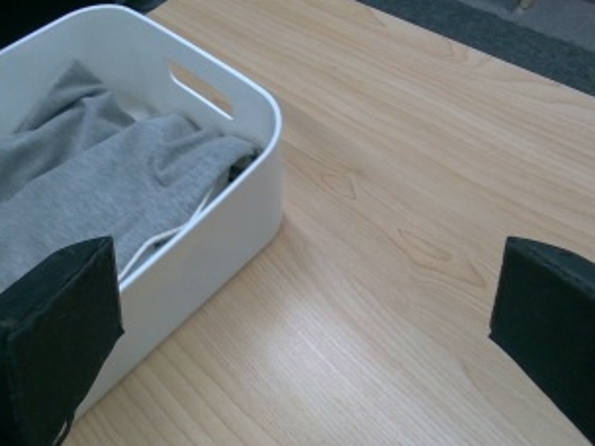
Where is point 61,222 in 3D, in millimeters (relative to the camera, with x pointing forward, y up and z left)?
(254, 1, 147)

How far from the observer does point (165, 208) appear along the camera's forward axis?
22.4 cm

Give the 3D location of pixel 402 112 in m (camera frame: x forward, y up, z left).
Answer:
(0.342, 0.087, -0.082)

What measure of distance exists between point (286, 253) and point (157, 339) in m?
0.097

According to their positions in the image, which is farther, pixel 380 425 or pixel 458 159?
pixel 458 159

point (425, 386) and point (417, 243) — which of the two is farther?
point (417, 243)

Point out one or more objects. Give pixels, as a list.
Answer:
- pale cord [179,227]

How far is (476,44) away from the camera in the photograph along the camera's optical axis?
1.277 metres

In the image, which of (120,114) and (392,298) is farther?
(120,114)

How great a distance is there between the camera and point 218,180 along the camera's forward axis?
0.762 feet

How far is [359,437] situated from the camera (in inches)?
8.78

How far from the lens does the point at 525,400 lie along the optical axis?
0.229m

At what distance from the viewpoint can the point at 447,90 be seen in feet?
1.153

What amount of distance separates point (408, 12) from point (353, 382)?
4.628ft

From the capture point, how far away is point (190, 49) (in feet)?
0.830

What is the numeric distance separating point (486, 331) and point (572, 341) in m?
0.187

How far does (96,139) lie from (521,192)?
29.7 centimetres

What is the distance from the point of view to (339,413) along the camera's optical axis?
229 mm
